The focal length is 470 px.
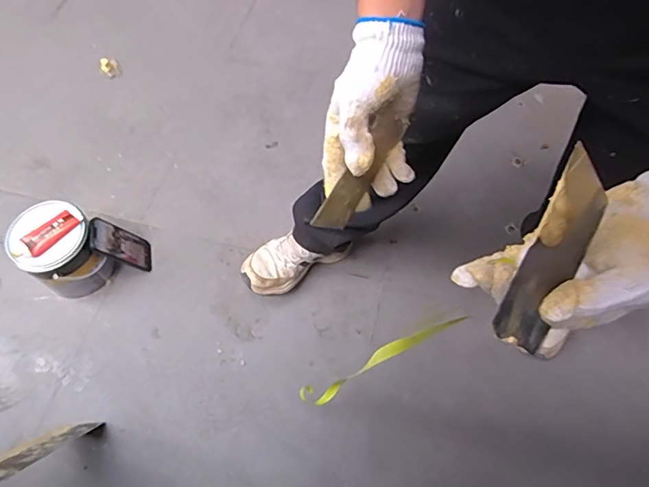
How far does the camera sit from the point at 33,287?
1.02 meters

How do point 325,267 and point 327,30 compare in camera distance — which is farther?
point 327,30

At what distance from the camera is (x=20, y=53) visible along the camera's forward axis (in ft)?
4.21

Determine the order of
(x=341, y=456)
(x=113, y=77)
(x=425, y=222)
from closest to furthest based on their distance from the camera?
1. (x=341, y=456)
2. (x=425, y=222)
3. (x=113, y=77)

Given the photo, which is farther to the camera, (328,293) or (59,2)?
(59,2)

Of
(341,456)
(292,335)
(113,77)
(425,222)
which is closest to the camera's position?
(341,456)

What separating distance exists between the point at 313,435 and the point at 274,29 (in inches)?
44.43

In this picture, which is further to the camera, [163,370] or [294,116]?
[294,116]

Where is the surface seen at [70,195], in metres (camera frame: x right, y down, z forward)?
(-0.615, -0.115, 1.134)

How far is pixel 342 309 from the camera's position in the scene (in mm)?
1029

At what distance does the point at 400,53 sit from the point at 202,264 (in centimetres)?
76.6

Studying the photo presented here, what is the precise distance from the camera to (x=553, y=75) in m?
0.54

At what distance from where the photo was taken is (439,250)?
1.11 m

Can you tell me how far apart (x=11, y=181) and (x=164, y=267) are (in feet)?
1.49

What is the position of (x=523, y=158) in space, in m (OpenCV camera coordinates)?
(0.513, -0.220, 1.206)

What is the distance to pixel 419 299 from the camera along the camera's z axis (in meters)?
1.04

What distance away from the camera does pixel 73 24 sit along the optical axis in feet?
4.48

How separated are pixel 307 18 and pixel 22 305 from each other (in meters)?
1.07

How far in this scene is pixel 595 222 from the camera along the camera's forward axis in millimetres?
342

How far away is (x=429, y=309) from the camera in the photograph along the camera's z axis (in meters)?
1.02

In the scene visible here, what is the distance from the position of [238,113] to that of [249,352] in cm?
65.2

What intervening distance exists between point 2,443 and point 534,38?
42.98 inches

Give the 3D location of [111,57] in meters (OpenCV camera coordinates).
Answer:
(-0.598, -0.523, 1.316)
